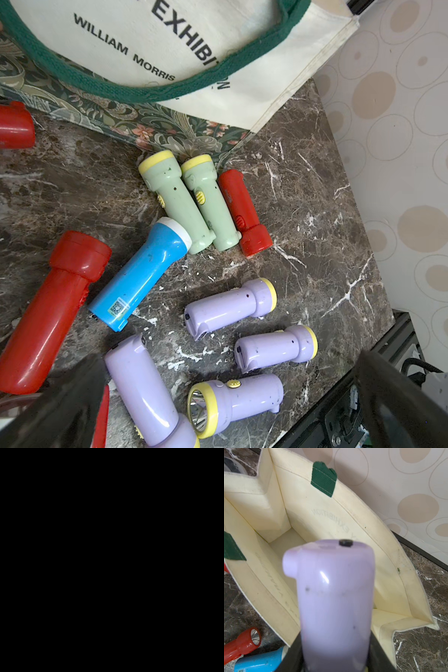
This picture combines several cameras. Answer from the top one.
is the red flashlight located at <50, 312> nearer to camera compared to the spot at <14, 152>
Yes.
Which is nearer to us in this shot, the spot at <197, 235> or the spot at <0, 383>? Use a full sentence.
Of the spot at <197, 235> and the spot at <0, 383>, the shallower in depth is the spot at <0, 383>.
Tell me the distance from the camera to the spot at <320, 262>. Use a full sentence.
The range from the camera to the spot at <320, 262> is 486mm.
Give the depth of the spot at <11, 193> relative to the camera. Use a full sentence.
From the viewpoint of this photo, the spot at <11, 193> is 245mm away.
